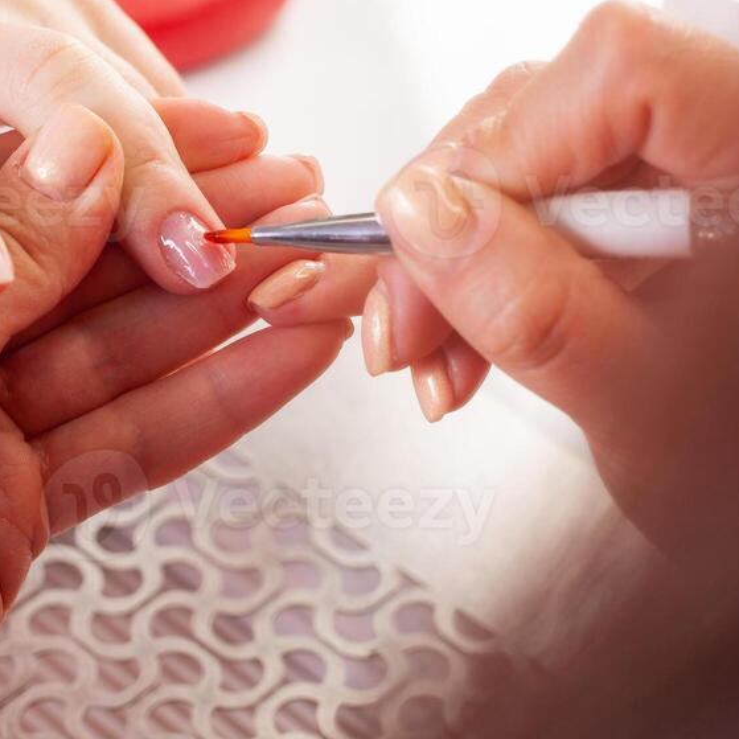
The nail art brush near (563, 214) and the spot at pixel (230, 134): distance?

17.0 centimeters

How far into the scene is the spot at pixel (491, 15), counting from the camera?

Approximately 82.2 centimeters.

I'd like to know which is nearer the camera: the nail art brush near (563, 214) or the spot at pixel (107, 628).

The closer one is the nail art brush near (563, 214).

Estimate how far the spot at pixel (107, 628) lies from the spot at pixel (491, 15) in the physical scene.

Approximately 32.7 centimeters.

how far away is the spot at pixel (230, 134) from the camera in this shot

Around 66.8 centimeters.

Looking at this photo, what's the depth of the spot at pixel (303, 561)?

That's 61.9 centimeters.

